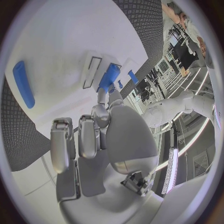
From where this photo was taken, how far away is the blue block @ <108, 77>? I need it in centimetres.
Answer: 11.6 centimetres from the camera.
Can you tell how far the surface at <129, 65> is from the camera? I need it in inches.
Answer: The camera is 7.0 inches from the surface at <129, 65>.
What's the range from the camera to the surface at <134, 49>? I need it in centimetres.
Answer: I'd say 12.7 centimetres.
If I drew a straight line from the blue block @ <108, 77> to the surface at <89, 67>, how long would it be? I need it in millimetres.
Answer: approx 41 millimetres
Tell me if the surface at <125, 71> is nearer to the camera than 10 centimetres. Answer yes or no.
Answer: no
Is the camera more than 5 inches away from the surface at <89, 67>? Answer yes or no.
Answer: no
